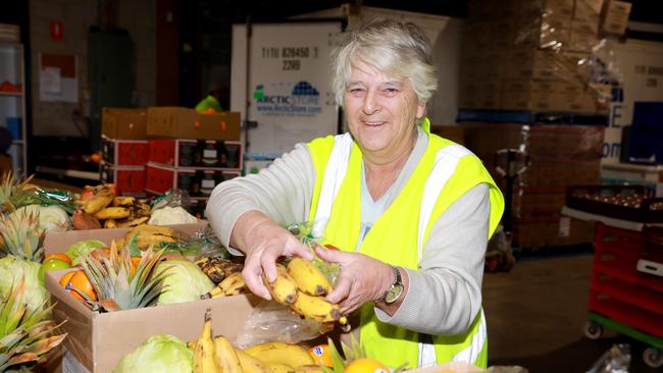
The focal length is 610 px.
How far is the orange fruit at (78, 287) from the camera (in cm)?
148.6
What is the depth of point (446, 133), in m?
6.781
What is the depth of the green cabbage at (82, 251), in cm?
193.2
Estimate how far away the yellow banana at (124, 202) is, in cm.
264.6
